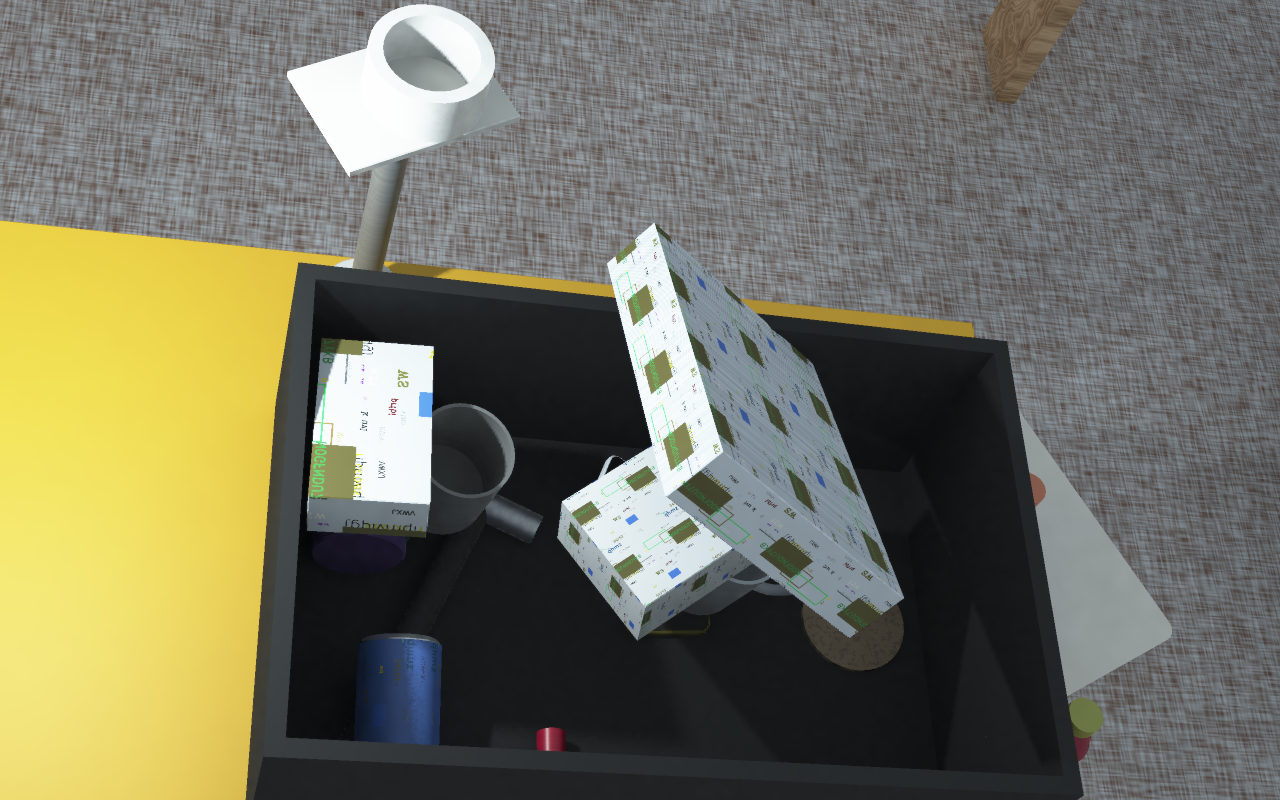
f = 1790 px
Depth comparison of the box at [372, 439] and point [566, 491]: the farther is point [566, 491].
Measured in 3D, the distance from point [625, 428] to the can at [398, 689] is 0.3 m.
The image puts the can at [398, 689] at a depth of 1.4 m.
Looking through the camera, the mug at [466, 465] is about 1.5 m away.
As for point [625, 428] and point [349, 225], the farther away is point [349, 225].
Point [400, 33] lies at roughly 1.4 m from the camera.
